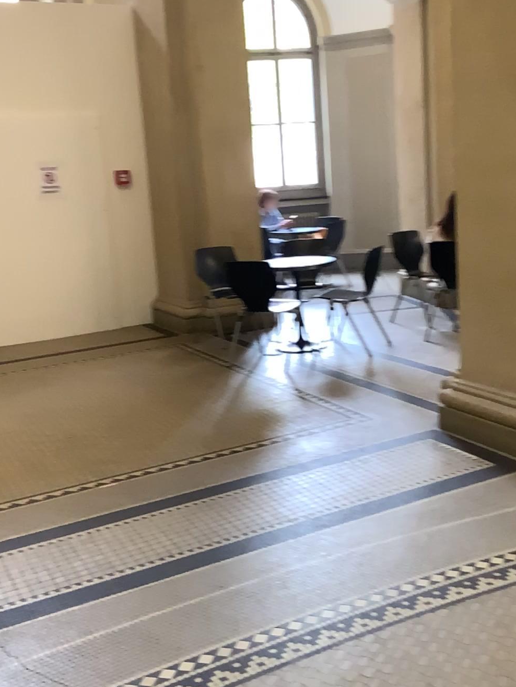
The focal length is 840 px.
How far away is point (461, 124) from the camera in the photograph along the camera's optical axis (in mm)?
4109

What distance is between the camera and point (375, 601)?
2819mm

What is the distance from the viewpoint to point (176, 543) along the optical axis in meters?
3.40

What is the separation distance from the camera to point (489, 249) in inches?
162

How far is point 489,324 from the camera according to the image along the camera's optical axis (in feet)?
13.8

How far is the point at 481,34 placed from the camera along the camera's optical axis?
387cm

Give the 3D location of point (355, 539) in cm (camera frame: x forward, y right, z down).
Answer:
(330, 38, 76)

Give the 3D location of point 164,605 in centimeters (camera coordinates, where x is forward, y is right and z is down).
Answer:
(291, -32, 89)

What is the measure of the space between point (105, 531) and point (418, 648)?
1521mm

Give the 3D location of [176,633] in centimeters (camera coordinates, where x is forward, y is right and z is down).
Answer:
(274, -26, 92)

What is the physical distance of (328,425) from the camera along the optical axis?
4.73 meters

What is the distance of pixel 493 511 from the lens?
11.3 feet

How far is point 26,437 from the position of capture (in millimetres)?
4900

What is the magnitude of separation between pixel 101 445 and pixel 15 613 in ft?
5.82
